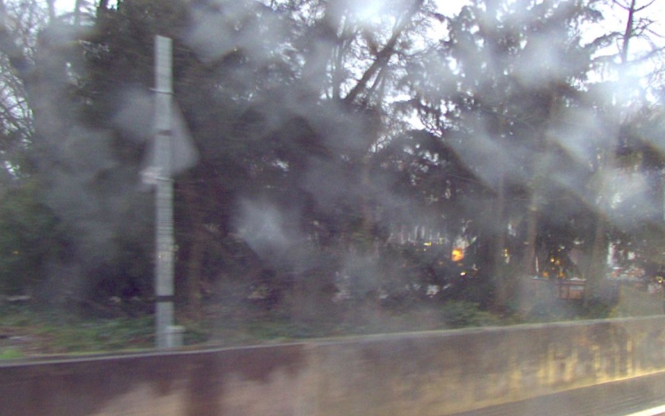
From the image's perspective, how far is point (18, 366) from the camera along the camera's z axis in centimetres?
586

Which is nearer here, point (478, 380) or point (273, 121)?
point (478, 380)

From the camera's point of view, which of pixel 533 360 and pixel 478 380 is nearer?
pixel 478 380

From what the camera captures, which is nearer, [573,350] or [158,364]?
[158,364]

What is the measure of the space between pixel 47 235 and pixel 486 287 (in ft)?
35.8

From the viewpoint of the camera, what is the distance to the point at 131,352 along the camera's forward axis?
250 inches

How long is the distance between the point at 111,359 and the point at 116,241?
2.62 metres

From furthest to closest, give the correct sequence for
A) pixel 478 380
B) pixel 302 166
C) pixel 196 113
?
pixel 302 166, pixel 196 113, pixel 478 380

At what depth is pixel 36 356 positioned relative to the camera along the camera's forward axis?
689cm

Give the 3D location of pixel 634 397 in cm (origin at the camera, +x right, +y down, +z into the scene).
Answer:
(345, 209, 797)

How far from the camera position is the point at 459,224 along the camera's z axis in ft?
61.7

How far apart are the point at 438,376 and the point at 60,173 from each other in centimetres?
617

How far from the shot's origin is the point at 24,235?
11527 mm

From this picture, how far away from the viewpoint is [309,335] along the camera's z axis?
7648 mm

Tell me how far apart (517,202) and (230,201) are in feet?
41.3

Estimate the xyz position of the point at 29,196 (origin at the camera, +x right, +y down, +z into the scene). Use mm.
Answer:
(-5680, -201, 12711)

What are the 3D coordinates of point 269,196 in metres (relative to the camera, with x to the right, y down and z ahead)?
(-0.83, -0.14, 8.93)

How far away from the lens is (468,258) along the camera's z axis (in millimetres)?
17837

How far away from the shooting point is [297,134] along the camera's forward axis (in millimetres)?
10402

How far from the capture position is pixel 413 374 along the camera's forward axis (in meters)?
6.24

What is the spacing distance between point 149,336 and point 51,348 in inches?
44.7

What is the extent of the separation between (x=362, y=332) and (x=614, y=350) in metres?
3.56

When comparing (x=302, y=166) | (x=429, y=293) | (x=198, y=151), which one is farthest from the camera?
(x=429, y=293)
